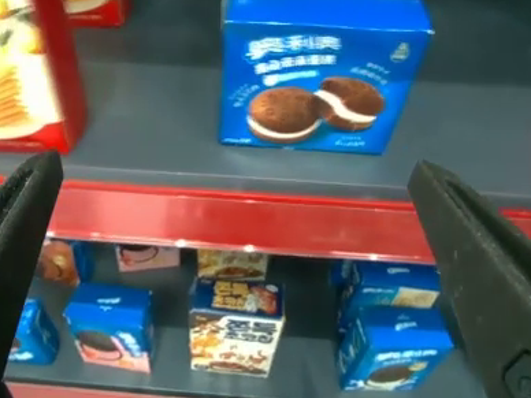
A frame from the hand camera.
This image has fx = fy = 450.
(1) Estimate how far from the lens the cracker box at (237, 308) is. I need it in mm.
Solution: 505 millimeters
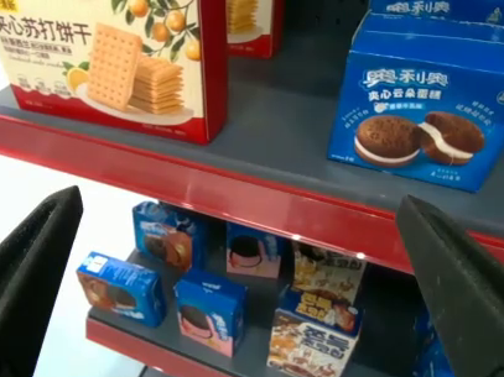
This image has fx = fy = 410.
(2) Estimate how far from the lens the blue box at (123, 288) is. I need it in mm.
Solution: 644 millimeters
